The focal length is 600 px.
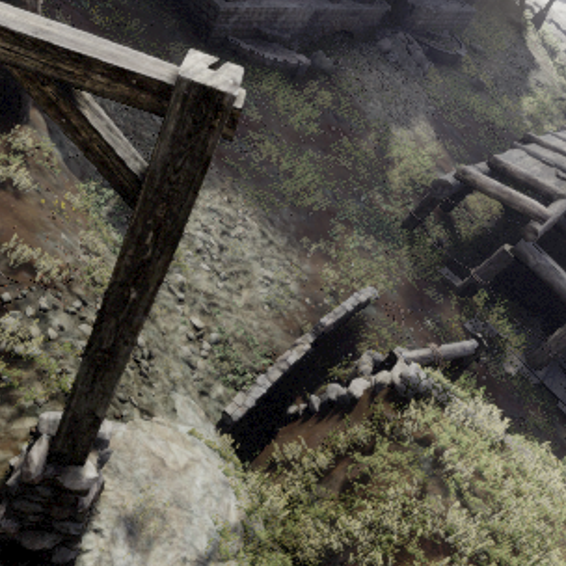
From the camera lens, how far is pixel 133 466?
6697 millimetres

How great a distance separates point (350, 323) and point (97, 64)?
34.5ft

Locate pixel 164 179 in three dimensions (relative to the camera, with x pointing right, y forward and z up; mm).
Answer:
(-593, 3010, 541)

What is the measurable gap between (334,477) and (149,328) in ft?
11.7

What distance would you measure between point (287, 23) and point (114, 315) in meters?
15.9

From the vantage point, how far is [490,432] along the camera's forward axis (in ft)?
27.0

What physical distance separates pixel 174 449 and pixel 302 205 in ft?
27.1

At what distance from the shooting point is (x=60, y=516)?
5405mm

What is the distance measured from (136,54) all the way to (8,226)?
593 cm

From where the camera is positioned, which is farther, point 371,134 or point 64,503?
point 371,134

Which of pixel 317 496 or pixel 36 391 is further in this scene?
pixel 317 496

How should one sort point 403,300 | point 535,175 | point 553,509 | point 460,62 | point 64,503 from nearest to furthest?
point 64,503 → point 553,509 → point 403,300 → point 535,175 → point 460,62

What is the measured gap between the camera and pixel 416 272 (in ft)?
49.4

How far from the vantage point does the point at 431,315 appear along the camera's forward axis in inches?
565

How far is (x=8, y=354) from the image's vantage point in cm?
680

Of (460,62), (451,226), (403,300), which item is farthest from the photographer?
(460,62)

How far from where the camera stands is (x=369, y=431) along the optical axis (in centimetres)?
831

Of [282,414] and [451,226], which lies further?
[451,226]

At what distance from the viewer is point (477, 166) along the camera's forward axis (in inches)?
638

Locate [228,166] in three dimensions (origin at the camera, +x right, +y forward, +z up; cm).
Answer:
(-126, 1378, 280)

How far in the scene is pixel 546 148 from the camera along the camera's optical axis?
1912cm

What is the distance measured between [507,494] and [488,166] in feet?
36.8

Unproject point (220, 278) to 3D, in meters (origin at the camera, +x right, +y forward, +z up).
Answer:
(-1.18, 11.86, 0.19)
